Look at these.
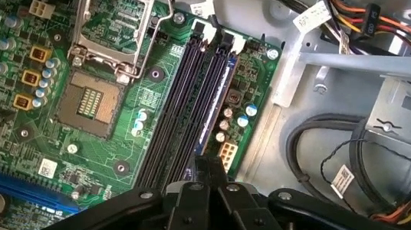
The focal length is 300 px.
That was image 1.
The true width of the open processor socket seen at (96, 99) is 4.1cm.
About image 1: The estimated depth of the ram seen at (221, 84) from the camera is 19.7cm.
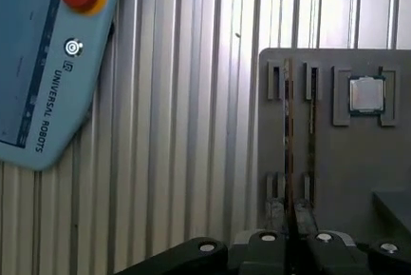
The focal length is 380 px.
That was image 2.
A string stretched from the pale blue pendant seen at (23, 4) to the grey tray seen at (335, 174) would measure 33.7cm.
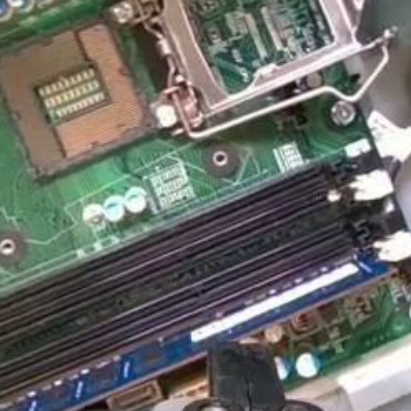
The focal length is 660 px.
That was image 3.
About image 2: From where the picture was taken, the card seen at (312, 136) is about 37.2cm away.
